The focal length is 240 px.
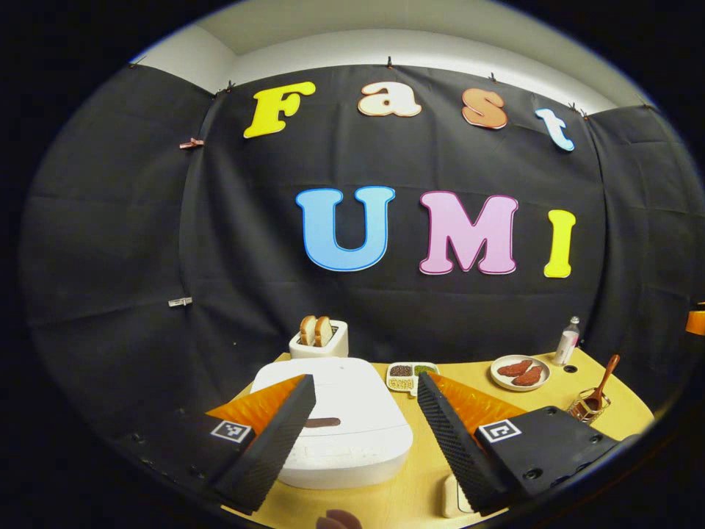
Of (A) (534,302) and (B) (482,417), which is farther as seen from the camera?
(A) (534,302)

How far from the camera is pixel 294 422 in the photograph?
0.292ft

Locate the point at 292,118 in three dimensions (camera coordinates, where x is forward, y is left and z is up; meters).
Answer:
(0.716, 0.236, 0.632)

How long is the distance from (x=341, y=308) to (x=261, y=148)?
73.9cm

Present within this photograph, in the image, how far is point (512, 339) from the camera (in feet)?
2.19

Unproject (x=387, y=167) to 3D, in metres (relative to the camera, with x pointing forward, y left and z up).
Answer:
(0.710, -0.111, 0.363)

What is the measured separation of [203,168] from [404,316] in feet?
3.41

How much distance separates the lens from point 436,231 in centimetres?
71.0

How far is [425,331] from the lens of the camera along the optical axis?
757 mm

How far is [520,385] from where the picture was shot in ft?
1.48

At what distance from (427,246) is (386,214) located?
0.17 meters

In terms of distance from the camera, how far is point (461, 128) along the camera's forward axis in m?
0.65

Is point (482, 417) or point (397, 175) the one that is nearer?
point (482, 417)

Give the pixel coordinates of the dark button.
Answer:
(322,422)

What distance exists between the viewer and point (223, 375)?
2.633 ft

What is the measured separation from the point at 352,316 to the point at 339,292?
0.10 m

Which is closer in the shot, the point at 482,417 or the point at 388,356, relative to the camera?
the point at 482,417

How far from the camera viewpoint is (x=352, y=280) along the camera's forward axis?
0.77m
